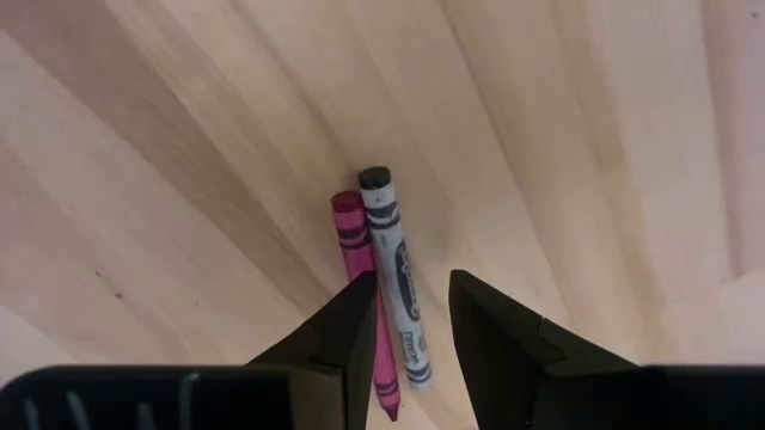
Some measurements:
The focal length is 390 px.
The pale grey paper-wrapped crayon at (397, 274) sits 11.0 centimeters from the camera.
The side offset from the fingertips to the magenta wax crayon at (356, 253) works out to 1.7 centimeters to the left.
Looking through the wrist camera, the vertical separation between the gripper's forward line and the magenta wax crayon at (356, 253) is 0.9 centimeters up.
